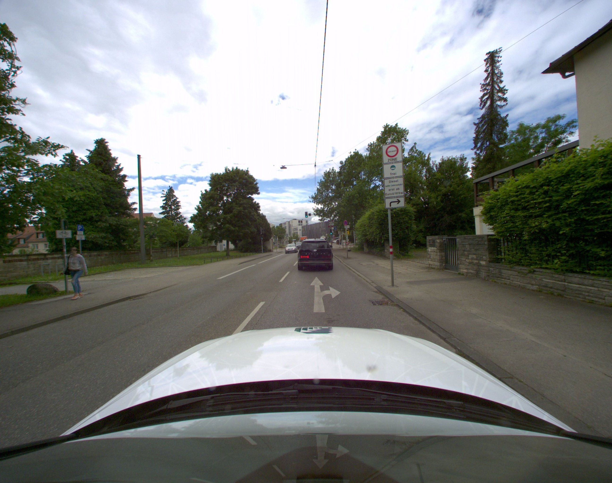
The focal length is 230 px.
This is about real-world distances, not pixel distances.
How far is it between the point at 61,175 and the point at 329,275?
32.7 ft

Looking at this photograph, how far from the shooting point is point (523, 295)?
5.13m

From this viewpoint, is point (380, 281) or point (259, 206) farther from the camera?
point (259, 206)

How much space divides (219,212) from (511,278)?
27.8 m

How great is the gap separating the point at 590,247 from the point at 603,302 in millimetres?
1022

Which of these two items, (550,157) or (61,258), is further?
(61,258)

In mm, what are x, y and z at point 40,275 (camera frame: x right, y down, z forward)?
(-16913, 2193, 14330)

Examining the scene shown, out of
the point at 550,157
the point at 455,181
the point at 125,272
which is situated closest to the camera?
the point at 550,157

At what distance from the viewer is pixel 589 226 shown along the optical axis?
4.27 m

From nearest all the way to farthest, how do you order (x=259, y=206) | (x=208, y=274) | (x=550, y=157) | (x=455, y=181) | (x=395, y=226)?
1. (x=550, y=157)
2. (x=208, y=274)
3. (x=395, y=226)
4. (x=455, y=181)
5. (x=259, y=206)

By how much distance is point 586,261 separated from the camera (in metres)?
4.49

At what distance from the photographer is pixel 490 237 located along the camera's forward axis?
22.7 feet

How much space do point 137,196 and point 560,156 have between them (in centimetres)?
2483

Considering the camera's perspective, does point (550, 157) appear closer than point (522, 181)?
Yes

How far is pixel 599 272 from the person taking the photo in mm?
4330

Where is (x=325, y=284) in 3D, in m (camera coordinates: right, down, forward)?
(0.53, 1.53, 7.96)

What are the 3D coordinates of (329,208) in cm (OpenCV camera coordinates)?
(257, -412, 3038)

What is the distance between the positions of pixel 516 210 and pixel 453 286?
8.07 feet

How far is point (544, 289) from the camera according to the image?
5.30m

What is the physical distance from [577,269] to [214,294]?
8800mm

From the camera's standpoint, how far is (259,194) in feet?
101

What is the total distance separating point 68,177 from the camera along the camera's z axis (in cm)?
715

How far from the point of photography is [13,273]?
13.3 m
